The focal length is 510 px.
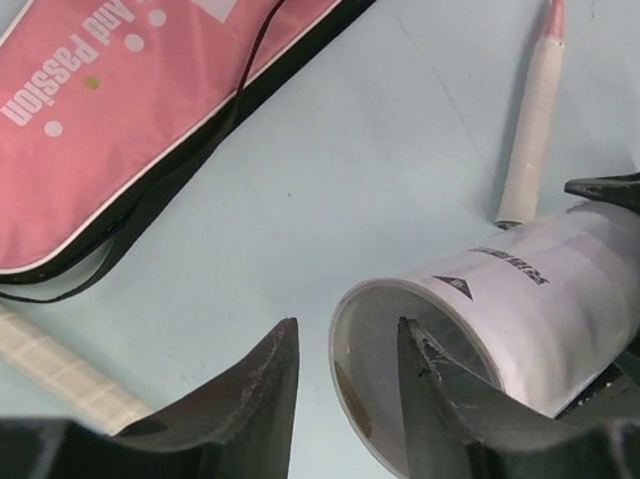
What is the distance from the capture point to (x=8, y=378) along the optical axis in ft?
1.073

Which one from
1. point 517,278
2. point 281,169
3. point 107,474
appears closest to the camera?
point 107,474

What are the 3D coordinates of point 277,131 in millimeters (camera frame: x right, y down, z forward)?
(-30, -78, 382)

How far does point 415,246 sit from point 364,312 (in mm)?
238

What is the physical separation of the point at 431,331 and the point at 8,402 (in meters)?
0.294

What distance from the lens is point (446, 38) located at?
42.1 cm

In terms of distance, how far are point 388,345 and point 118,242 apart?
0.231m

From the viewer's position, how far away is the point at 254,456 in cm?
8.3

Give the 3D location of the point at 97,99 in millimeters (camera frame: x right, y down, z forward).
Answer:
(-143, -91, 348)

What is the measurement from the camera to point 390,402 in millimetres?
166

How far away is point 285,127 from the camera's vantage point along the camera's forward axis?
15.09 inches

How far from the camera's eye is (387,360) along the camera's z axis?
168 mm

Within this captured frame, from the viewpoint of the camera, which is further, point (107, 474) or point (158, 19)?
point (158, 19)

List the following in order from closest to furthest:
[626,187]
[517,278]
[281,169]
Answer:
[517,278] → [626,187] → [281,169]

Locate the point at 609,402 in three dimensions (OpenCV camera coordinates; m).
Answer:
(0.248, 0.139, 0.414)

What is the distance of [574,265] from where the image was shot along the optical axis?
0.167 m

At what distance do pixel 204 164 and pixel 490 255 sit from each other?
254 mm

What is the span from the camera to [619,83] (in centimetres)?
45.2

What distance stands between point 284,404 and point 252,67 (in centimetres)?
29.9

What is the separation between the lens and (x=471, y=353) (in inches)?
5.53

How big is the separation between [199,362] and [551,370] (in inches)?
10.43

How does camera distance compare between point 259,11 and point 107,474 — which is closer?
point 107,474
